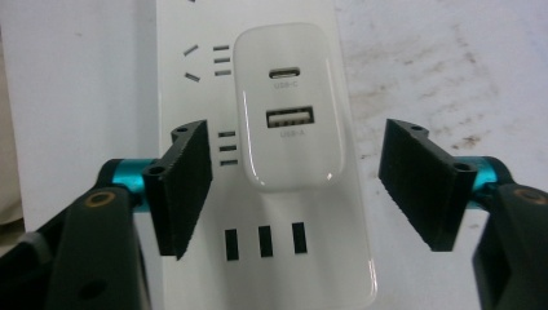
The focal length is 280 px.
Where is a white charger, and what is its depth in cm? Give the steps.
Pixel: (291, 138)
Endpoints: (282, 24), (297, 189)
Span in the image = √((297 − 282)² + (189 − 24)²) = 166 px
True span ≈ 7.6 cm
Distance from the camera = focal length × true span ÷ span in the image = 280 × 7.6 ÷ 166 = 12.8 cm
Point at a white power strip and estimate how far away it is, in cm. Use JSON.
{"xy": [278, 255], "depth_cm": 11.3}
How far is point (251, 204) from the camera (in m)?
0.117
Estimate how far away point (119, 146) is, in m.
0.154
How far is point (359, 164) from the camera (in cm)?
14.9
